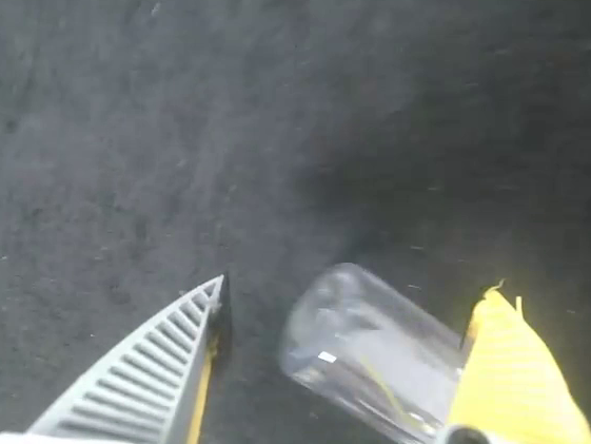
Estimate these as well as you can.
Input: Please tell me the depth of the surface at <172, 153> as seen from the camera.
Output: 159 mm.
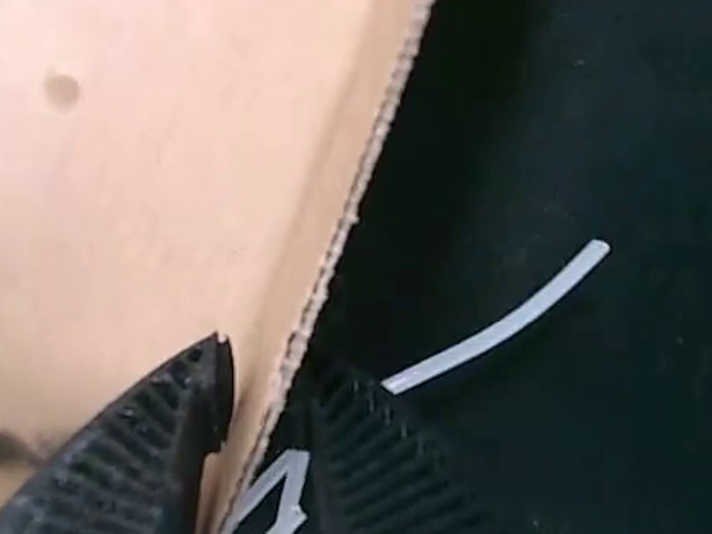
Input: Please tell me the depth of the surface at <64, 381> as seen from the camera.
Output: 151 mm.
